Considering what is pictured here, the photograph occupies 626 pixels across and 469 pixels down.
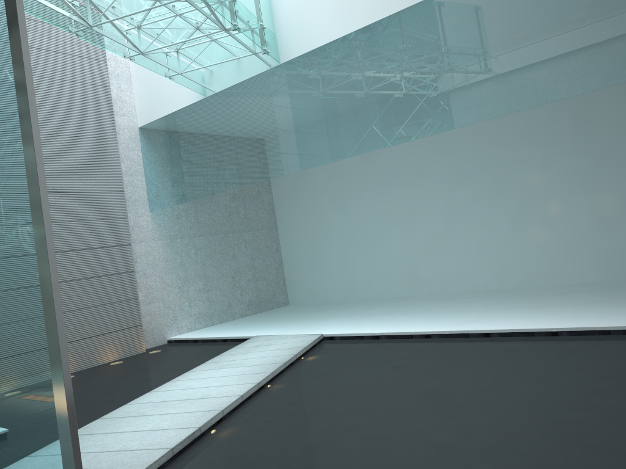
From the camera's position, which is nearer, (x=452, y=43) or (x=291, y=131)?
(x=452, y=43)

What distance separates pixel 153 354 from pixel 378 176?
11.9ft

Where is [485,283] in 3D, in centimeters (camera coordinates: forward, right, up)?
(649, 207, -81)

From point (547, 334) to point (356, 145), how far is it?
7.15 feet

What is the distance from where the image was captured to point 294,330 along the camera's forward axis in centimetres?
568

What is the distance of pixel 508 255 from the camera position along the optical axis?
6307 mm

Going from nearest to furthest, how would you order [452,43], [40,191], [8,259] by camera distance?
1. [40,191]
2. [8,259]
3. [452,43]

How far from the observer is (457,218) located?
263 inches

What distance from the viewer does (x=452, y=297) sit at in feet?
20.7

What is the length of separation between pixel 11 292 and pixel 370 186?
5.63 m

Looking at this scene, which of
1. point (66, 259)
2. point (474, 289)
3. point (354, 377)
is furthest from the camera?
point (474, 289)

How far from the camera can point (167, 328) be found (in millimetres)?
6676

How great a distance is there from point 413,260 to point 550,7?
12.8 ft

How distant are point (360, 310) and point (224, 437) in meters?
3.82

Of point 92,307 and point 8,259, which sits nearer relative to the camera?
point 8,259

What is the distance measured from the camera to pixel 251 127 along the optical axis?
18.3ft

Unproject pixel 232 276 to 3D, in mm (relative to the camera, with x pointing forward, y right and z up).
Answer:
(7630, -1132, -863)

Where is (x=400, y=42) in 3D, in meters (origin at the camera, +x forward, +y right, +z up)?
(4.49, 0.73, 1.44)

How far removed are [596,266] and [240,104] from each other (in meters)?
4.13

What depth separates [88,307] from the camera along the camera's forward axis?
18.8 ft

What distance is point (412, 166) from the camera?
23.0ft

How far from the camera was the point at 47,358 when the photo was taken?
2055 millimetres

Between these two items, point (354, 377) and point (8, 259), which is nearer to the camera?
point (8, 259)
